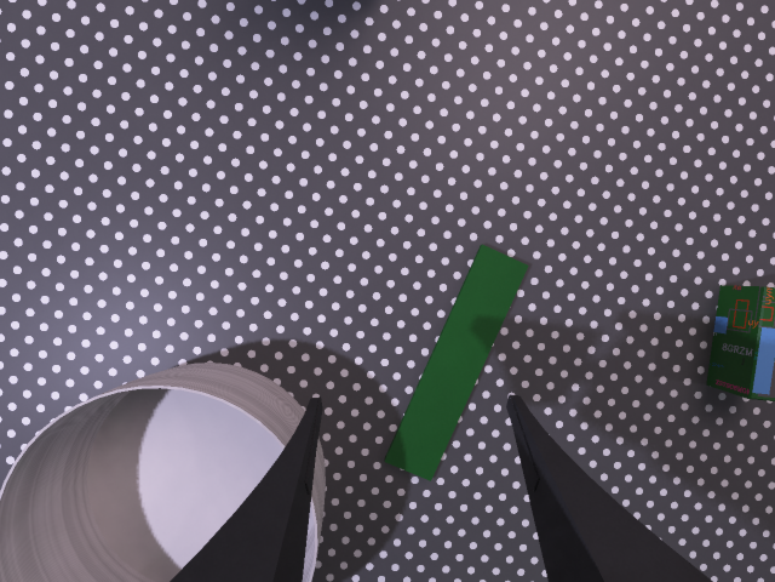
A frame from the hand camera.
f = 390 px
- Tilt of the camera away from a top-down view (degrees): 4
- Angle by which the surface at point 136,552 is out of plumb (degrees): 90
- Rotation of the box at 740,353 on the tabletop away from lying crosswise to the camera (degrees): 84
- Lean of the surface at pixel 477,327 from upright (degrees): 90
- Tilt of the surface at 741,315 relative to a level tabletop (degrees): 90
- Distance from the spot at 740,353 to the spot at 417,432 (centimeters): 18.3
